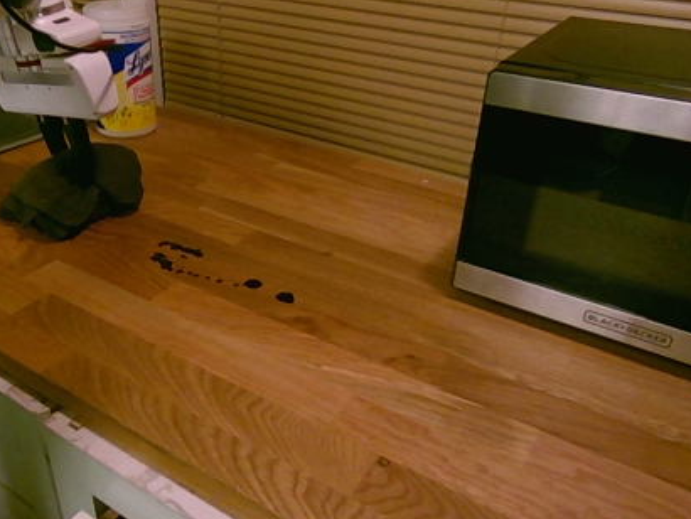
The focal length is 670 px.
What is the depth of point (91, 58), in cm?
73.3
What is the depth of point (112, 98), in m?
0.754
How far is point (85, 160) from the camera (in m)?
0.835
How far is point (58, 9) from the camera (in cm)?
74.4
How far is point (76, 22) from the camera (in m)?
0.735
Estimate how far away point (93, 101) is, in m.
0.738
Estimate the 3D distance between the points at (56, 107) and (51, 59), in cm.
6.7
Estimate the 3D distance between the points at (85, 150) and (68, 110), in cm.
6.6
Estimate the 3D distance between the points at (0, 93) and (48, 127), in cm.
8.1
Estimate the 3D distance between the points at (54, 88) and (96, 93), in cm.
6.8
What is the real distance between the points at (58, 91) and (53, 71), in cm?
2.3
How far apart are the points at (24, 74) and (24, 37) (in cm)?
7.8
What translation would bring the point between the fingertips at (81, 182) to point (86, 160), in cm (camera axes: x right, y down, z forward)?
1.4, -2.4, -2.8
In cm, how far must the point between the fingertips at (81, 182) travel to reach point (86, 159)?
4.1
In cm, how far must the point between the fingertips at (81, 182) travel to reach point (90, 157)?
4.2
